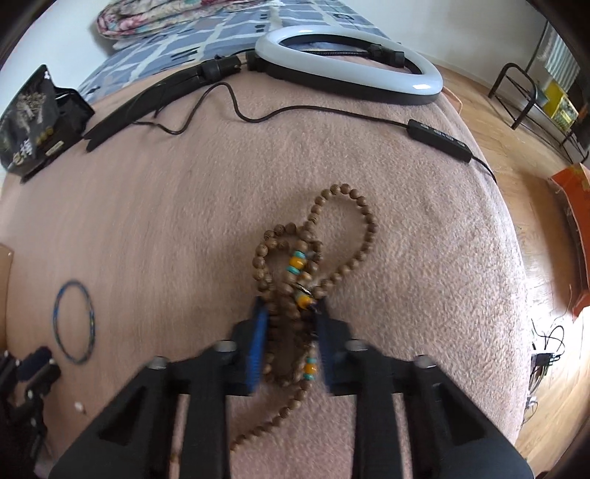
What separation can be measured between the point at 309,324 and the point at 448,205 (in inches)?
5.26

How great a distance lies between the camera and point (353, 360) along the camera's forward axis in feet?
0.226

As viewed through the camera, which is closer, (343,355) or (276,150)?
(343,355)

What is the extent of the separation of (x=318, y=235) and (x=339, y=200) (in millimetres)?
28

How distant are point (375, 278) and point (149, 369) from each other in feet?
0.389

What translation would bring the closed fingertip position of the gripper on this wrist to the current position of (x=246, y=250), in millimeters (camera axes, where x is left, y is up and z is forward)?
(27, 34, 1)

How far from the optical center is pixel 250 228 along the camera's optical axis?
0.444 ft

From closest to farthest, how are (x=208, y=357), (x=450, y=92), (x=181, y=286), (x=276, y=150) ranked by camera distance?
(x=208, y=357) → (x=181, y=286) → (x=276, y=150) → (x=450, y=92)

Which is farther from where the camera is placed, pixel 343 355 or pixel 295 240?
pixel 295 240

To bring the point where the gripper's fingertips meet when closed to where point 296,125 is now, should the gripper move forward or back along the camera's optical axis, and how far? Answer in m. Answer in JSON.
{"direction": "forward", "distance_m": 0.038}

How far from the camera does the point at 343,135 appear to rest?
0.535 ft

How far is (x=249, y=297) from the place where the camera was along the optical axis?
0.394ft

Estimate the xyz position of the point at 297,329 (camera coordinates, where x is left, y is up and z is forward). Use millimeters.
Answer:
(-4, -42, 108)

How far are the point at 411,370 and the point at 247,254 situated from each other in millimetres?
102

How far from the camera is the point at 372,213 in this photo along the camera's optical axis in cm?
13.7

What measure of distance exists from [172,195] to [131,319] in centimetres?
9.2

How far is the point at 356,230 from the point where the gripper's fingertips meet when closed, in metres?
0.060

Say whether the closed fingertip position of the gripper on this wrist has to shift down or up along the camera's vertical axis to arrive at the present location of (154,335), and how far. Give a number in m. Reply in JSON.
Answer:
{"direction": "down", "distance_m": 0.019}

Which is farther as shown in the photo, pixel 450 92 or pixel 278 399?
pixel 450 92

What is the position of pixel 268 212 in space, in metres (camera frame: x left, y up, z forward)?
(0.014, 0.020, 0.139)

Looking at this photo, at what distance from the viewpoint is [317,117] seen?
0.563ft

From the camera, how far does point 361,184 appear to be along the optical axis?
0.477 feet

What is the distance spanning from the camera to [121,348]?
0.108 meters

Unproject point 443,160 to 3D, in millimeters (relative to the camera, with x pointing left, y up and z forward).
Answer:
(-134, 74, 156)

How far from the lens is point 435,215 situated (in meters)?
0.136

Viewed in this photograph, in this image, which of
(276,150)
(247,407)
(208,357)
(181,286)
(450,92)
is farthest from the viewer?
(450,92)

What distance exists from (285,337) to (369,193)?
0.343ft
